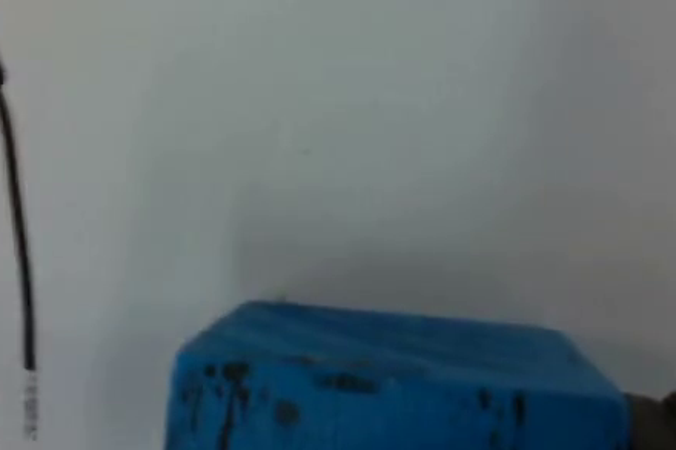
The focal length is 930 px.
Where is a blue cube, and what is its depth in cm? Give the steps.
Position in the image: (337, 429)
Opposite edges: (168, 426), (627, 426)
Apparent span = 627 - 168 = 459 px
True span: about 4.8 cm
Depth = focal length * true span / apparent span = 930 * 4.8 / 459 = 9.7 cm
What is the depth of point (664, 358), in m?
0.145
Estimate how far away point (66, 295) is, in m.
0.157
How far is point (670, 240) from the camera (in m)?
0.145
